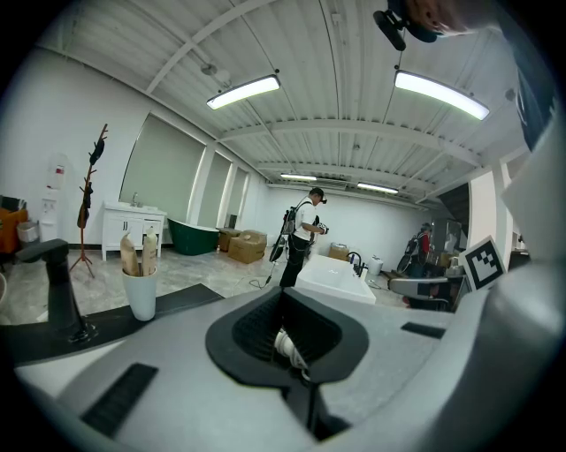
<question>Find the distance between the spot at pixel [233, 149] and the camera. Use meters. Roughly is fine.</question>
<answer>Estimated at 3.14 m.</answer>
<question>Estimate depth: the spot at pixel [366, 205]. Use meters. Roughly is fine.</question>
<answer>Around 4.04 m.</answer>
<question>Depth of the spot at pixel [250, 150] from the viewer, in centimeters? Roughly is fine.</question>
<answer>The depth is 347 cm.</answer>
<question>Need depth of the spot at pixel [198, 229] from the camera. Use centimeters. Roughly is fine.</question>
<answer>Its depth is about 236 cm.</answer>
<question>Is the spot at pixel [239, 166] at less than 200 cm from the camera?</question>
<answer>No</answer>
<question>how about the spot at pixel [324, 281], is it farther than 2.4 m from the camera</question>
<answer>No</answer>
